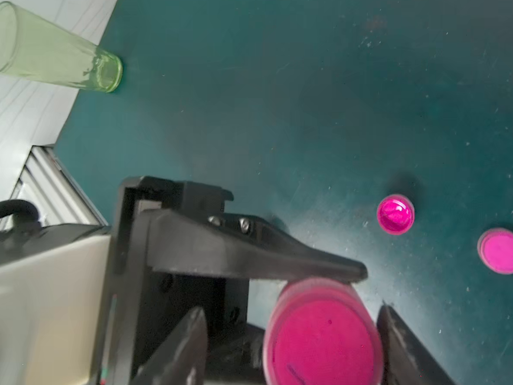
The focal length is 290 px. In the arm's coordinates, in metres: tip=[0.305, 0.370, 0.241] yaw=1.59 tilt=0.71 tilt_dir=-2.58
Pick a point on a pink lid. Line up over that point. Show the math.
Pink lid: pixel (503, 251)
Where the gripper would land: (285, 324)
Gap right in the image ≈ 0.105 m
Gap up in the image ≈ -0.004 m
Image right, in the arm's axes = (cos(yaw), sin(yaw)) = (cos(1.59), sin(1.59)) = (-0.019, 1.000)
Image up, in the arm's axes = (-sin(yaw), cos(yaw)) = (-1.000, -0.019)
Move = gap right * image right + gap up * image up = 0.105 * (-0.019, 1.000) + (-0.004) * (-1.000, -0.019) = (0.002, 0.105) m
Goal = tip + move = (0.305, 0.370) + (0.002, 0.105) = (0.307, 0.475) m
Length of the move = sqrt(0.002^2 + 0.105^2) = 0.105 m
Lined up already (within 0.02 m)? 0.105 >= 0.02, so no
